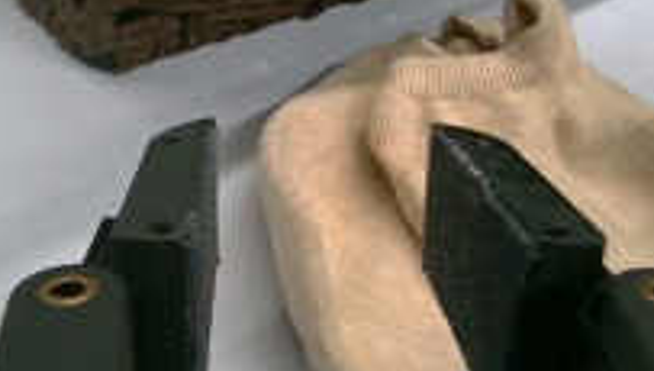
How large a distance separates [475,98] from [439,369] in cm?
7.5

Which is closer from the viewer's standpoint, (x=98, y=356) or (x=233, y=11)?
(x=98, y=356)

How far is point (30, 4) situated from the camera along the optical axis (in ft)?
0.579

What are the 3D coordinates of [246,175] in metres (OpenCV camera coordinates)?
(-0.021, -0.002, 0.174)

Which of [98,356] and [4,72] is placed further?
[4,72]

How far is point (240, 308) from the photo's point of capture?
0.483 feet

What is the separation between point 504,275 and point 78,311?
1.82 inches

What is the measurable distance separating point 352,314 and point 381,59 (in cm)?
8.8

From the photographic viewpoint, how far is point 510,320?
79 millimetres

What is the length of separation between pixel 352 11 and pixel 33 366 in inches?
8.12

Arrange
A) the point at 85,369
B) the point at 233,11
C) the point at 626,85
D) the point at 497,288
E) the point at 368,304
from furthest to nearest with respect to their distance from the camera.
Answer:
the point at 626,85 > the point at 233,11 > the point at 368,304 > the point at 497,288 > the point at 85,369

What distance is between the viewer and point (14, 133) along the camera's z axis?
15.2cm

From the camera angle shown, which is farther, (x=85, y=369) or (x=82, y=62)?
(x=82, y=62)

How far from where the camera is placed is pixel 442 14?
0.272 metres

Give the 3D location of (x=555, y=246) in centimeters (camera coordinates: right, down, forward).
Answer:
(2.3, 0.6, 7.5)

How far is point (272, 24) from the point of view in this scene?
8.55 inches

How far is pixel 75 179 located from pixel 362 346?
72 mm

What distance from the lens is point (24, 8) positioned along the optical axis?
0.180m

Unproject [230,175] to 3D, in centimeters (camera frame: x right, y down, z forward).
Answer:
(-2.4, -0.2, 17.1)

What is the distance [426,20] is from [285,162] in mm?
130

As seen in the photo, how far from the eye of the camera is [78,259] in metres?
0.138

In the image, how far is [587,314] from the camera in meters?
0.077

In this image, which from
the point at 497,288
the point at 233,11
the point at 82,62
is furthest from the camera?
the point at 233,11
